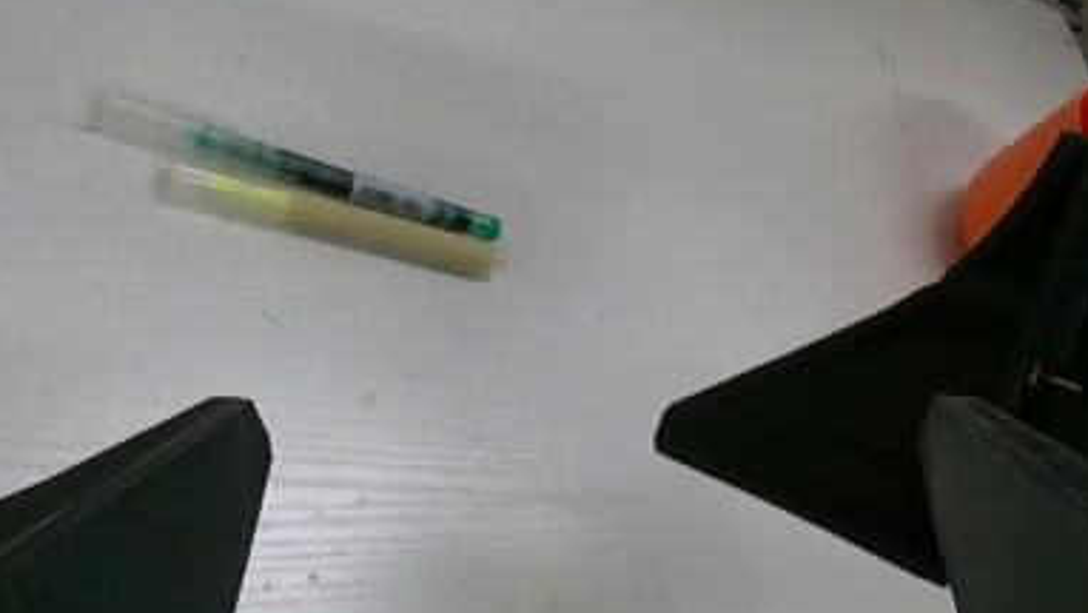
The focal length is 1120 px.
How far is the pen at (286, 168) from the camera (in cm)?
37.5
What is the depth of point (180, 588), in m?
0.124
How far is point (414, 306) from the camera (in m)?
0.388
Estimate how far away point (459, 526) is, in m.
0.359
